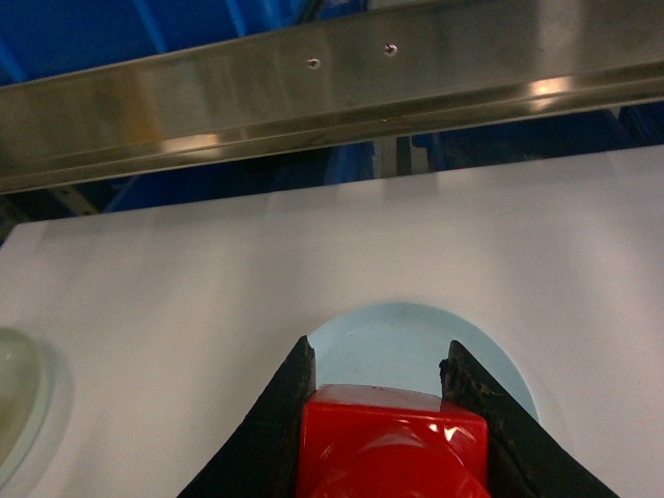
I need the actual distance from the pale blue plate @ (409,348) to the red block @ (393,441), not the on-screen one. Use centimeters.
Approximately 25.4 cm

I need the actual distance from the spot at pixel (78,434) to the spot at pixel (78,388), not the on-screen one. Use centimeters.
Approximately 4.3 cm

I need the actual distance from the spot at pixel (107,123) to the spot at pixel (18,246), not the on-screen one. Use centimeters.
Approximately 25.9 cm

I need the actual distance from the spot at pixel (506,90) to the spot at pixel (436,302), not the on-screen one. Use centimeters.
Approximately 17.3 cm

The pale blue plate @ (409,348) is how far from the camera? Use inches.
Approximately 12.4 in

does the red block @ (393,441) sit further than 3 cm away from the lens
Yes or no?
Yes

